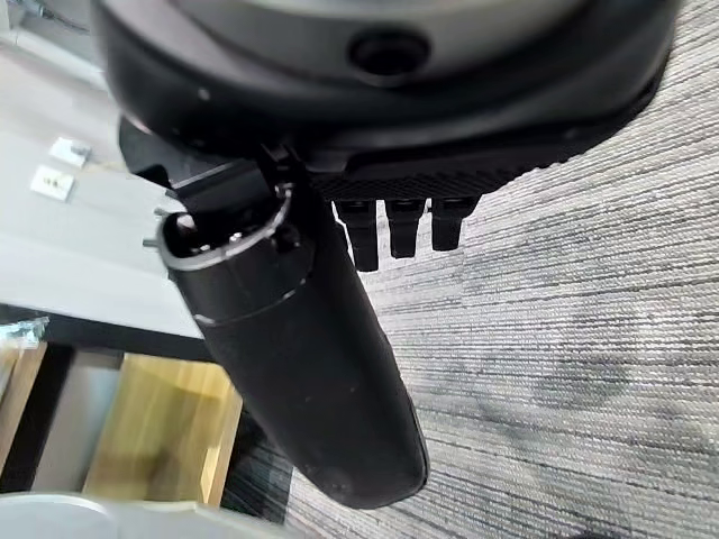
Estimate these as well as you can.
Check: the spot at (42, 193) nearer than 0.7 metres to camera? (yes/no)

No.

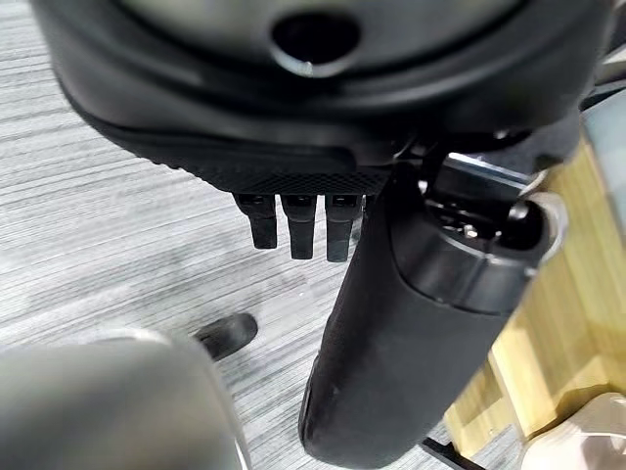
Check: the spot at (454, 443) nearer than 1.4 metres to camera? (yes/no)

Yes.

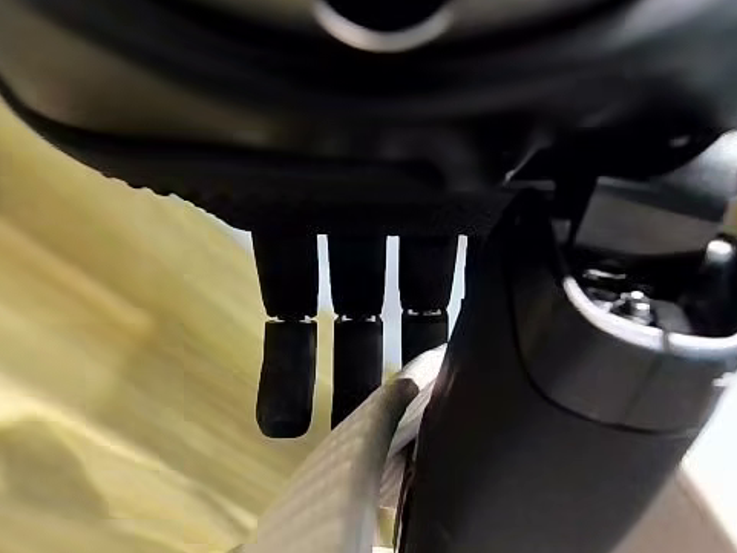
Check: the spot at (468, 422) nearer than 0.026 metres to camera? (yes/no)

No.

